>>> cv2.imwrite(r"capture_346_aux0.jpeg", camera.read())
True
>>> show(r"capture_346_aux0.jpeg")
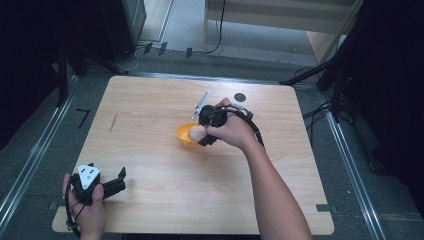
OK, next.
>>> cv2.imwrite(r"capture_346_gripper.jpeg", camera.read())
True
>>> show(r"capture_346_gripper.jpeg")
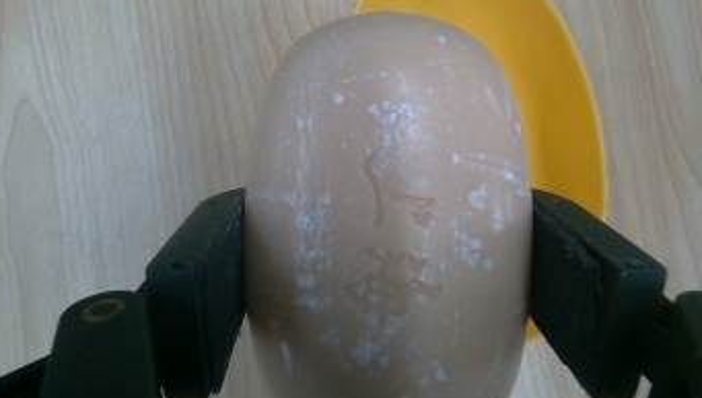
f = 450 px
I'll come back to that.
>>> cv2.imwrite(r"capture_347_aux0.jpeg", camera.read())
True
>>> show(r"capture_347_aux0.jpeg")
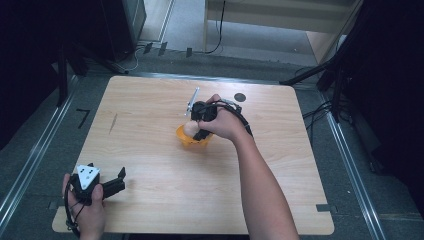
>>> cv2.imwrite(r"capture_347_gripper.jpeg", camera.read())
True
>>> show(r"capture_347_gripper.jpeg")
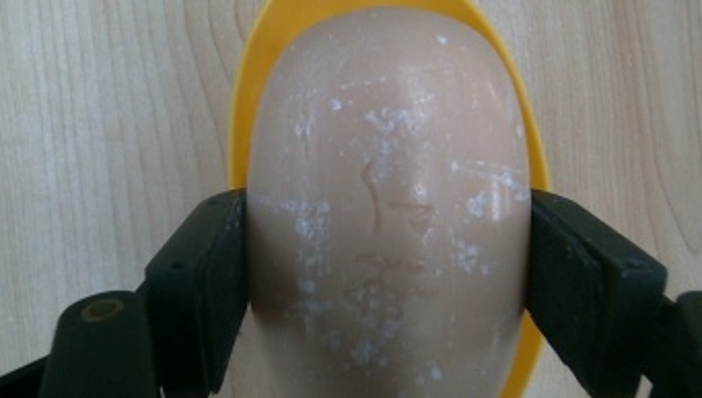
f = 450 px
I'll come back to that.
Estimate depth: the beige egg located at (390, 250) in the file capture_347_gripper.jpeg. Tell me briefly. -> About 0.074 m from the camera.
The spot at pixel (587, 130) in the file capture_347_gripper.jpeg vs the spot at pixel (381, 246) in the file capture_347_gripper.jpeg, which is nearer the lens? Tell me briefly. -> Going with the spot at pixel (381, 246) in the file capture_347_gripper.jpeg.
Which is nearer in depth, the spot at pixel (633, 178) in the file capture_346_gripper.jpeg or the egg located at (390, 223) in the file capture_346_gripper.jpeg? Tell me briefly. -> The egg located at (390, 223) in the file capture_346_gripper.jpeg is closer to the camera.
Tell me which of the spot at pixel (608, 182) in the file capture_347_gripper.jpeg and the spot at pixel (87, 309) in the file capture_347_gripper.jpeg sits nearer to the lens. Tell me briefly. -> The spot at pixel (87, 309) in the file capture_347_gripper.jpeg sits closer.
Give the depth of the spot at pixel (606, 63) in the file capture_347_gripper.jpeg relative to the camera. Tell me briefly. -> Roughly 0.171 m.
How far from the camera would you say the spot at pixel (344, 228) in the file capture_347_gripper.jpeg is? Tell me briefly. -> I'd estimate 0.075 m.
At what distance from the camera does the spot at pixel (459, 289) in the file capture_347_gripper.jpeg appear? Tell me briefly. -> Roughly 0.077 m.
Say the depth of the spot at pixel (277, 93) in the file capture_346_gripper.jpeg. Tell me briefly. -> Roughly 0.084 m.
